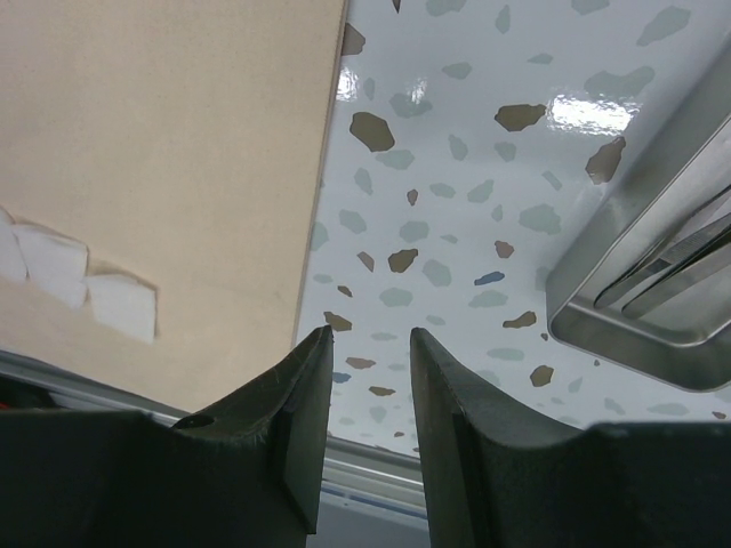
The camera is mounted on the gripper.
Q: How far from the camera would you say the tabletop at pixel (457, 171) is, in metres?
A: It's roughly 0.199 m from the lens.
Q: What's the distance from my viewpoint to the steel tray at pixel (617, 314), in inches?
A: Maybe 8.9 in.
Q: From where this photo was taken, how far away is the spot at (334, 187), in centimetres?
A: Roughly 21.9 cm.
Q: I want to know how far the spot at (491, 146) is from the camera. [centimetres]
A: Looks like 18.8 cm.
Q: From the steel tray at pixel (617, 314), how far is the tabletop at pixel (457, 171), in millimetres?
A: approx 111 mm
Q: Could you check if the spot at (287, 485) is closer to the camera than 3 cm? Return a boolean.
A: False
